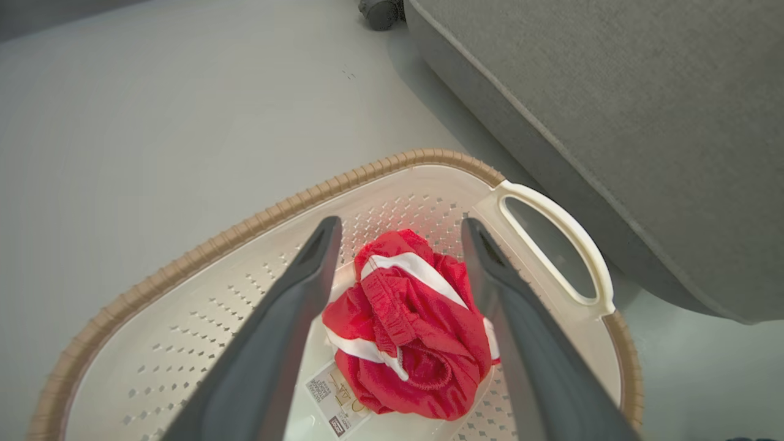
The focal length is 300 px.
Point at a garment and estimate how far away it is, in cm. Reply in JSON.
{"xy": [409, 331], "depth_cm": 21.1}
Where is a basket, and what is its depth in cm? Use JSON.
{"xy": [135, 362], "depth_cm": 15.7}
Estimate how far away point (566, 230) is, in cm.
19.9
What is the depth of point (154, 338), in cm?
16.5
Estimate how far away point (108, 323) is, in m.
0.13
